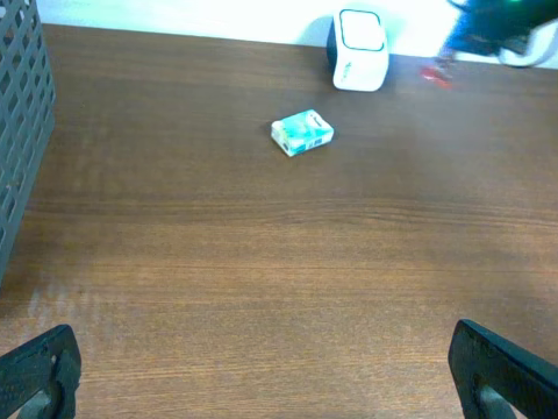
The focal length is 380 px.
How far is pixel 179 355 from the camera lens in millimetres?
347

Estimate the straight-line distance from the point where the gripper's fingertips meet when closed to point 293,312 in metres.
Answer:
0.31

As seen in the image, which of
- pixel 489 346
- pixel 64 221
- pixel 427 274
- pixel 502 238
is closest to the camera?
pixel 489 346

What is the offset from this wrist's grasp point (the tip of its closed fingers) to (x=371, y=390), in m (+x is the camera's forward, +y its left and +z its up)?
(0.263, -0.091, -0.137)

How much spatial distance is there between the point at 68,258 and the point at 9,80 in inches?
7.04

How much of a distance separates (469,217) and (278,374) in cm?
33.8

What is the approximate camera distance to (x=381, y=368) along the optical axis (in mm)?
373

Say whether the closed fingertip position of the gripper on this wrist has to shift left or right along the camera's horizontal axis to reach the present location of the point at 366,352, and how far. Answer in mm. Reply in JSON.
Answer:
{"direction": "right", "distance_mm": 92}

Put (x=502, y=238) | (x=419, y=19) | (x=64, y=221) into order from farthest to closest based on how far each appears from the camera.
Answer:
1. (x=419, y=19)
2. (x=502, y=238)
3. (x=64, y=221)

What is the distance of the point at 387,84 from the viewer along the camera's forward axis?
2.257 ft

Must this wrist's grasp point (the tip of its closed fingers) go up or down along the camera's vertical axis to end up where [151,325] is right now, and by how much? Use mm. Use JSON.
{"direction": "down", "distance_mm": 78}

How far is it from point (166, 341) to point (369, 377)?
197mm

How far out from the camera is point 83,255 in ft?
1.28

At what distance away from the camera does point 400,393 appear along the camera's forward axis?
36.0 centimetres

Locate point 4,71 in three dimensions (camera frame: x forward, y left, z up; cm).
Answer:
(32.0, 24.1, 12.1)

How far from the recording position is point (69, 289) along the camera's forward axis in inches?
14.43

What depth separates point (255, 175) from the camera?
500mm

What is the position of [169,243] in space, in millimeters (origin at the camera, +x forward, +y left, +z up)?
(418, 123, -38)

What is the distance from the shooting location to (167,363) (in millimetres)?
341

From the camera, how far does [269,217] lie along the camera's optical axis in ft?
1.52

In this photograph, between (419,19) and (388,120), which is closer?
(388,120)

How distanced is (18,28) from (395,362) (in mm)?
486

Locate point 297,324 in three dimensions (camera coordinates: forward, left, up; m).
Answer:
(0.386, -0.018, -0.117)

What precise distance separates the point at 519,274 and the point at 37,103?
23.67 inches

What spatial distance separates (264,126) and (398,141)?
210 mm

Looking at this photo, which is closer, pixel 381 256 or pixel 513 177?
pixel 381 256

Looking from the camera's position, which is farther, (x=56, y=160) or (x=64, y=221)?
(x=56, y=160)
